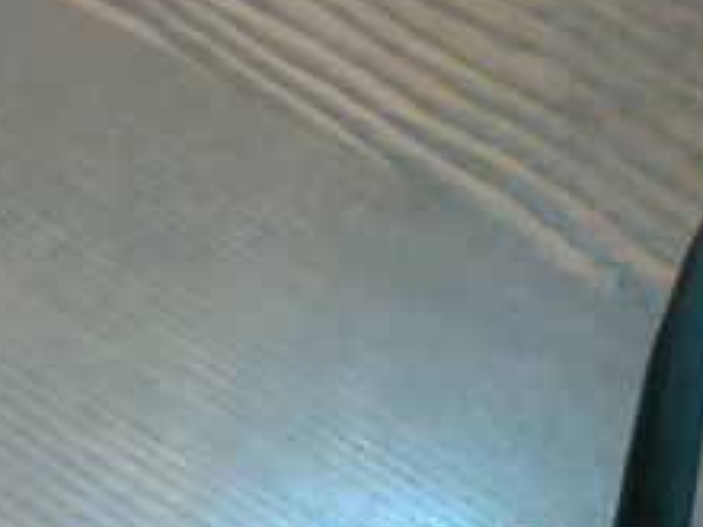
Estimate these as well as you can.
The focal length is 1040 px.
The depth at pixel [218, 298] is thirty-five centimetres.
A string stretched from pixel [548, 126] to pixel [608, 413] would measure nine centimetres.
Along the camera's viewing axis, pixel [548, 126] is thirty-two centimetres out.
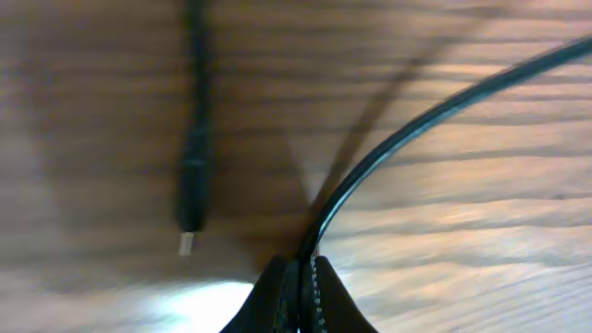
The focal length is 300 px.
The depth at pixel [57, 25] is six centimetres.
A string stretched from pixel [150, 203] to pixel [429, 85] would measure nine centimetres.
Along the camera's viewing axis, pixel [185, 43] is seven centimetres out.
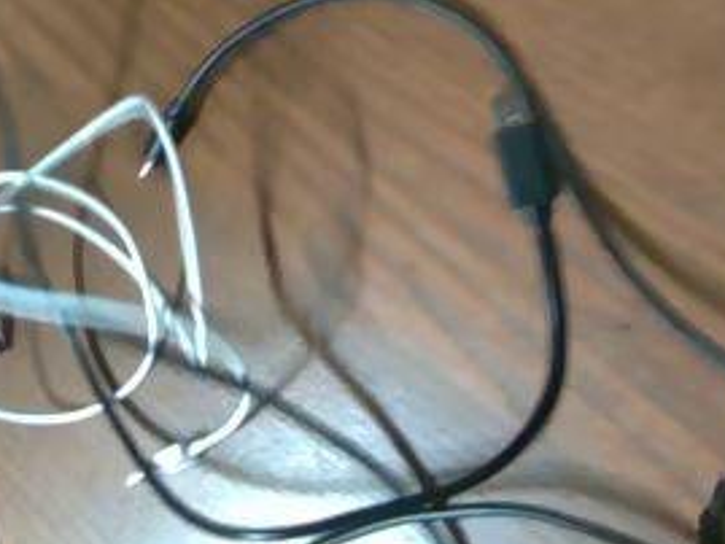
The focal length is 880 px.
The depth at pixel [327, 119] is thirty-three centimetres.
A string stretched from pixel [144, 203] to pixel [152, 518] would measure thirteen centimetres.
Along the camera's viewing axis, pixel [591, 160] is twenty-nine centimetres out.
